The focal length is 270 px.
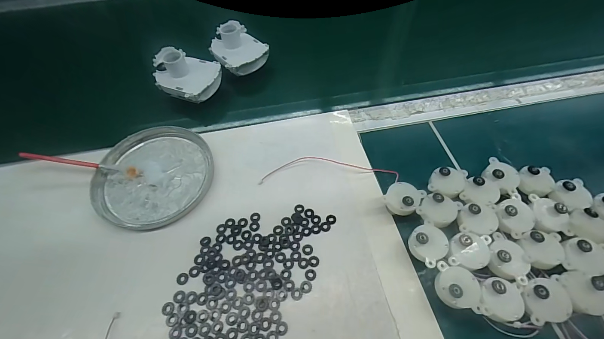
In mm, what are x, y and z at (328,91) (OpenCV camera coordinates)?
(108, -314, 1091)

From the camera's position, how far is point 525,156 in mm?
323

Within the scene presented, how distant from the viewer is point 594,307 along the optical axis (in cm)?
21.6

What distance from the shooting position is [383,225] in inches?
11.09

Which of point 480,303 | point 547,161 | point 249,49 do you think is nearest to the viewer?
point 480,303

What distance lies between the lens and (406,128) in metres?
0.352

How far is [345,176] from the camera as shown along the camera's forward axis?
312 millimetres

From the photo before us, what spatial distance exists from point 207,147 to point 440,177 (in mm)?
268

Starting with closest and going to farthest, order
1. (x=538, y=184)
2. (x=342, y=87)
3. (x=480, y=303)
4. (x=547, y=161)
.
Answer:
1. (x=480, y=303)
2. (x=538, y=184)
3. (x=547, y=161)
4. (x=342, y=87)

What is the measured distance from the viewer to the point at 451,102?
1.227ft

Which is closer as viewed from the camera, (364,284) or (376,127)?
(364,284)

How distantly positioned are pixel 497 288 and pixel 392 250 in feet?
0.278

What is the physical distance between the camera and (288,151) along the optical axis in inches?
13.23

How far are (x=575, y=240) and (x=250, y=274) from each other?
11.48 inches

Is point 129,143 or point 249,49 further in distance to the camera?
point 249,49

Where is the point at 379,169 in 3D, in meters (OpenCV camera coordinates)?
(0.091, 0.000, 0.317)

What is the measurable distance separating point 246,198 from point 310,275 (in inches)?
4.16

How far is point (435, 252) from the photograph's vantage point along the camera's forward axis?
24.2 centimetres

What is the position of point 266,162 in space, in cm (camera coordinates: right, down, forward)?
(-4.2, -0.8, 32.6)

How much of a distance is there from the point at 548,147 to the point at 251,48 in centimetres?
41.4

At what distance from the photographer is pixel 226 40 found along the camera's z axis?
0.400 meters

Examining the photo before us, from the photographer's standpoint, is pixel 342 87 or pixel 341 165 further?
pixel 342 87

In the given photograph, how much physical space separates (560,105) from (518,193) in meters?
0.199
